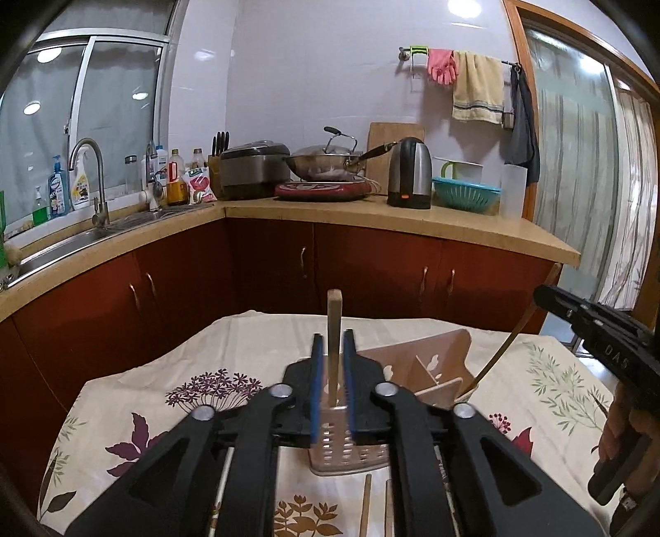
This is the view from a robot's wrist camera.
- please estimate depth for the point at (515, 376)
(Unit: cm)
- 34.1 cm, roughly.
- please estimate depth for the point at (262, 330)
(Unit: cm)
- 50.5 cm, roughly.
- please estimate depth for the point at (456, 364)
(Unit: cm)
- 25.3 cm, roughly.
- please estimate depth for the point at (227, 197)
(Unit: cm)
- 95.2 cm, roughly.
